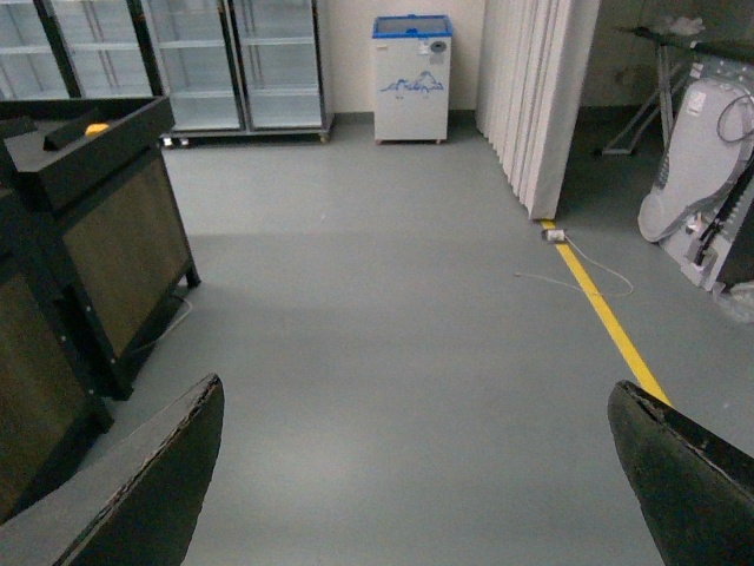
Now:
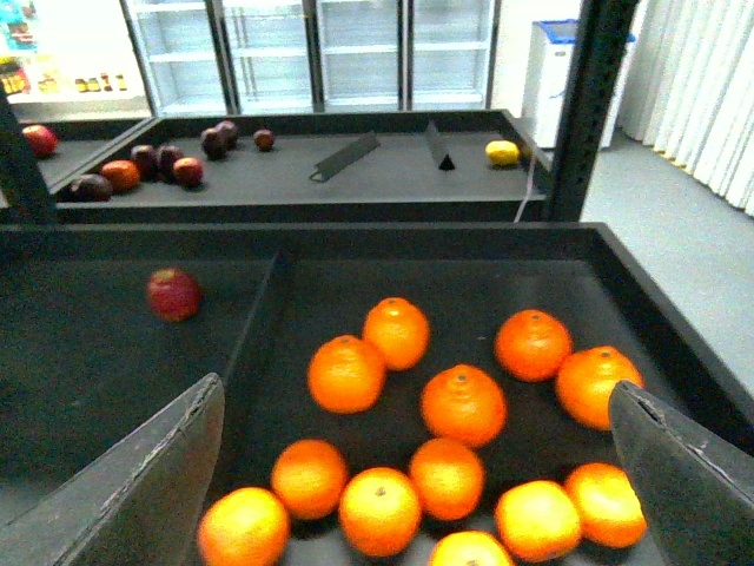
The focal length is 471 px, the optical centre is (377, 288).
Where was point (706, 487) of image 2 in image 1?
on the gripper
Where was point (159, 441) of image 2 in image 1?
on the gripper
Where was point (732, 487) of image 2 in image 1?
on the gripper
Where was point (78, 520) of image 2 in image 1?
on the gripper
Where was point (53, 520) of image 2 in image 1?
on the gripper
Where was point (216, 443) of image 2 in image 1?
on the gripper
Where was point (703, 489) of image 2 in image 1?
on the gripper
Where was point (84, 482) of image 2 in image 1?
on the gripper
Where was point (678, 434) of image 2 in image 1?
on the gripper
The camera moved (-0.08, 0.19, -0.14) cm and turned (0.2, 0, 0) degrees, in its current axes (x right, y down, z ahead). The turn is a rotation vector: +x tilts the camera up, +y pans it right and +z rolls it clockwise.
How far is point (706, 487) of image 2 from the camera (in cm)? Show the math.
Match in image 1: it moves with the camera, so can't triangulate
Depth ≈ 7.3 cm
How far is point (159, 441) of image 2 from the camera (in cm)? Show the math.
Match in image 1: it moves with the camera, so can't triangulate
Depth ≈ 7.6 cm
